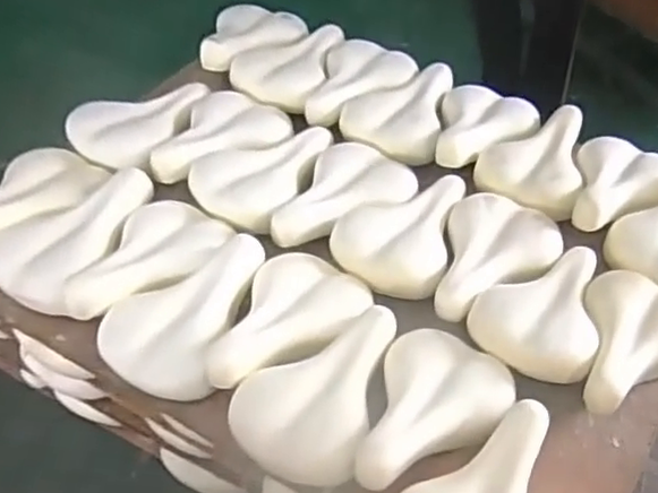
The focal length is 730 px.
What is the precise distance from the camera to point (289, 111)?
129.6cm

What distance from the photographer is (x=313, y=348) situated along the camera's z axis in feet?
3.230

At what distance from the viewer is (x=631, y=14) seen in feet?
5.733

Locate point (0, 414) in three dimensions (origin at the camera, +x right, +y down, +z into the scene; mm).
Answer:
(-603, 325, 1525)

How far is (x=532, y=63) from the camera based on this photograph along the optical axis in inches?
70.20

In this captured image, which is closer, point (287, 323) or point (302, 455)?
point (302, 455)

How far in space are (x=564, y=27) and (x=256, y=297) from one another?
1.090 meters

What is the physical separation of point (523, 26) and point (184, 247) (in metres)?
1.063

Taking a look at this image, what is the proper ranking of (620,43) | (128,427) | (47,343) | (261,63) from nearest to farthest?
(47,343), (128,427), (261,63), (620,43)

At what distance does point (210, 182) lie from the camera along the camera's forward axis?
3.943 feet

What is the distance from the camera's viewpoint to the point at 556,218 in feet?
3.512

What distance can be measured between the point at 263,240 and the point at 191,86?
38.7cm

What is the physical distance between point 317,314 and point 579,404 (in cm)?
37.3

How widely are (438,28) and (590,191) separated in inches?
54.74

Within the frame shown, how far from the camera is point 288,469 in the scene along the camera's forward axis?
2.801ft

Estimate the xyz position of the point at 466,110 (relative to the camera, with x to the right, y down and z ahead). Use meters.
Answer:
(0.237, -0.232, 1.234)

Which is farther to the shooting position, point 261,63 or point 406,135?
point 261,63

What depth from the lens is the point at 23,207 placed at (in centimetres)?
117.4

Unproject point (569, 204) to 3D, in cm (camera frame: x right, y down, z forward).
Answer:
(36.8, -6.6, 107.1)

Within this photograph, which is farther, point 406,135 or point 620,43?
point 620,43

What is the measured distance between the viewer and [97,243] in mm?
1122

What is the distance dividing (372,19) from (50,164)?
4.932 ft

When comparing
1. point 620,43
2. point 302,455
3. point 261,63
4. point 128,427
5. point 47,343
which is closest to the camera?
point 302,455
